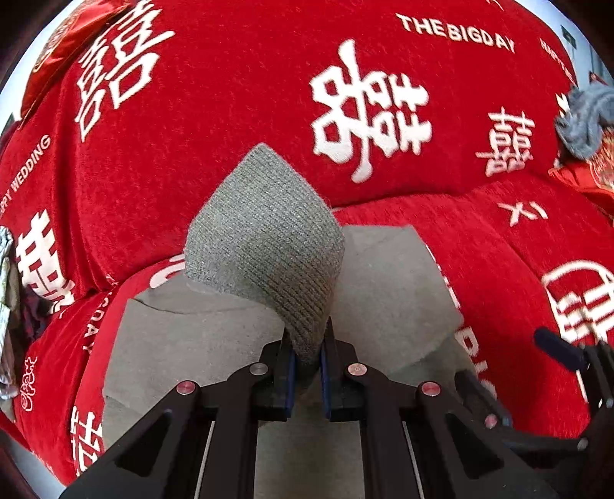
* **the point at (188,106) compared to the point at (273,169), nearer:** The point at (273,169)
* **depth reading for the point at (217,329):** 24.2 cm
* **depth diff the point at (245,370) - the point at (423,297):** -12.8 cm
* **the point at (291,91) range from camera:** 24.6 cm
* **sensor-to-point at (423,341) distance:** 17.2 cm
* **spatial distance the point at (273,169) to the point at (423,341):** 17.0 cm
